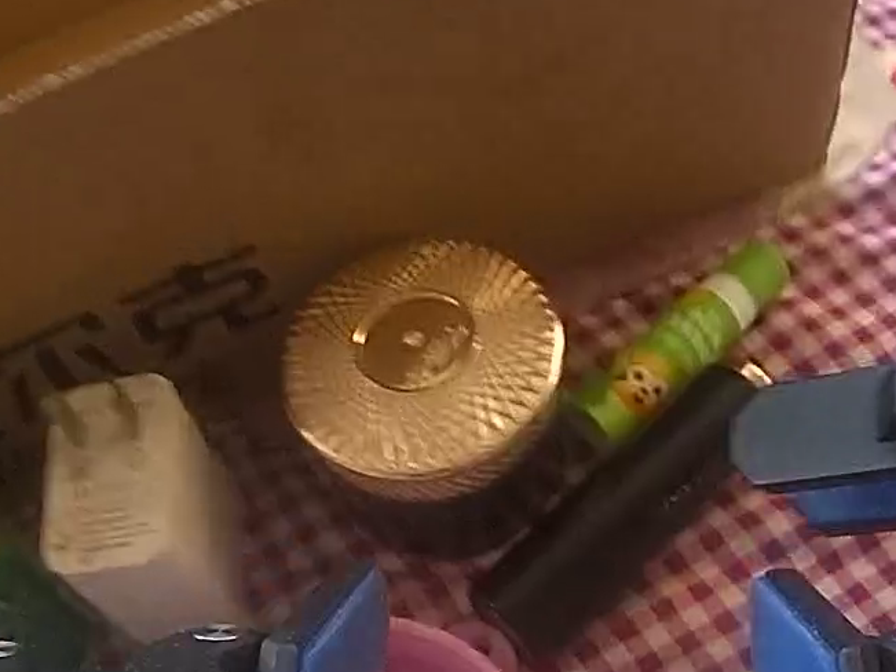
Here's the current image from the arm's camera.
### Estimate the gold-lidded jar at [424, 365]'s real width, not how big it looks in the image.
2.1 inches.

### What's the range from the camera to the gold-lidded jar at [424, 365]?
7.8 inches.

